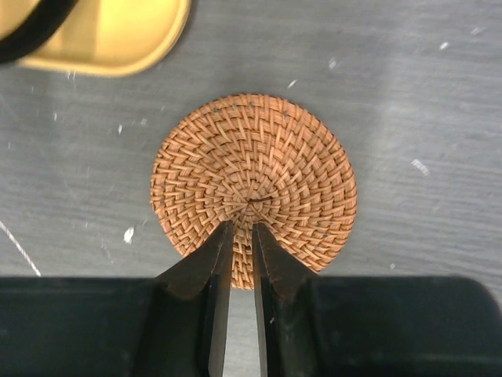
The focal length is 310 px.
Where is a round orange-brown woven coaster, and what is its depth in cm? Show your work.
Pixel: (249, 159)
Endpoints: (156, 213), (350, 164)
Apparent size = sqrt((350 - 156)^2 + (213 - 164)^2) = 200 px
Actual size ≈ 9.5 cm
Distance from the camera = focal length * actual size / apparent size = 310 * 9.5 / 200 = 14.7 cm
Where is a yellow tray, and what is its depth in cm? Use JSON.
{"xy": [107, 37], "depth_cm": 13.7}
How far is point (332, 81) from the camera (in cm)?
13.4
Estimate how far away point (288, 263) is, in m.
0.092
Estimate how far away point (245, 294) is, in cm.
16.9
